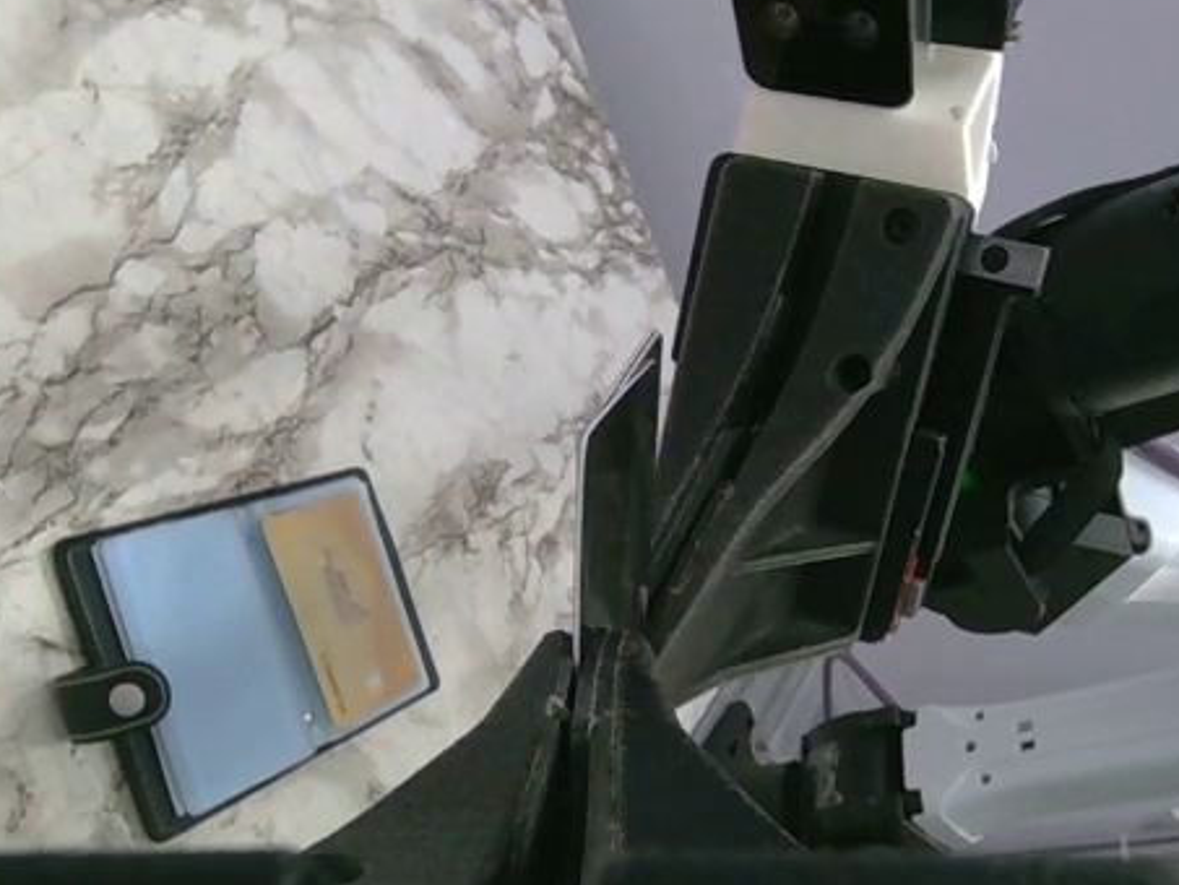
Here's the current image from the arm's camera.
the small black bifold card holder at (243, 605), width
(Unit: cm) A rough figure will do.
Somewhere near 10 cm.

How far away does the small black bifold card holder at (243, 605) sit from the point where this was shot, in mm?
Depth: 409 mm.

